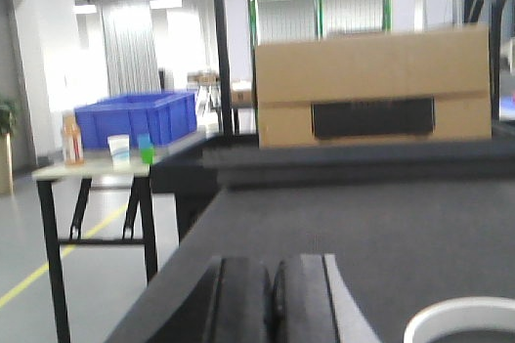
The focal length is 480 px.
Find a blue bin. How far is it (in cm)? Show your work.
Pixel: (164, 115)
Endpoints: (78, 124), (195, 115)
Size in pixels = sqrt((195 - 78)**2 + (124 - 115)**2) = 117 px
Physical size ~ 46.5 cm
Distance from the camera = focal length * physical size / size in pixels = 480 * 46.5 / 117 = 190.8 cm
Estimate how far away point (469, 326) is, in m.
0.45
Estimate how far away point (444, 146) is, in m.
0.98
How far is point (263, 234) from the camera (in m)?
0.76
